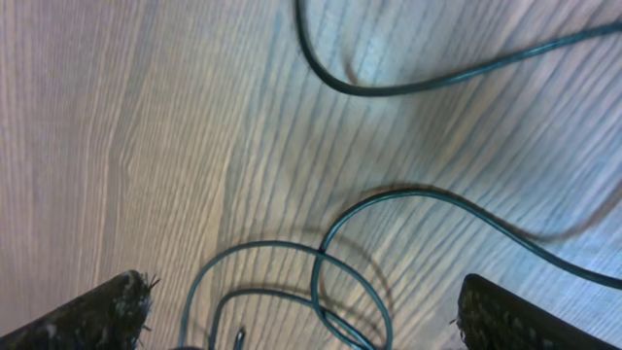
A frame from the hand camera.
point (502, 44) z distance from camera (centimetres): 16.3
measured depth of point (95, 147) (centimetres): 25.9
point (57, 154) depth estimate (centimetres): 27.3
